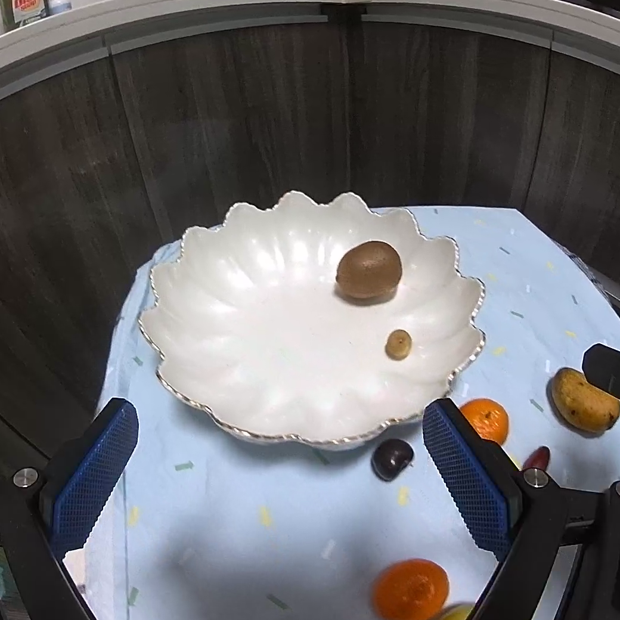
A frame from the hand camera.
Prompt: In this image, is the small brown fruit at column 368, row 272 narrower than 50 mm? Yes or no?
Response: no

Prompt: Now determine: the pale blue cloth at column 256, row 554 or the bowl at column 249, row 325, which is farther from the camera?
Response: the bowl

